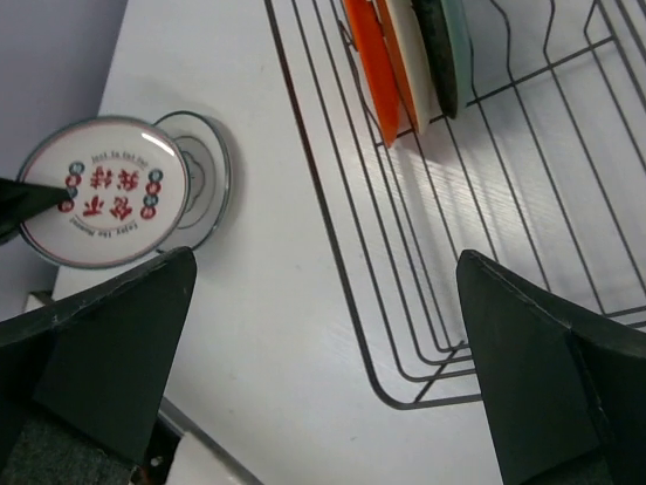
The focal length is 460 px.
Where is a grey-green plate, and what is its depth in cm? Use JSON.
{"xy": [439, 11], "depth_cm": 29.8}
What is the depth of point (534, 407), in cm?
9.0
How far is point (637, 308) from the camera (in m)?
0.333
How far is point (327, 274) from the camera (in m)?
0.473
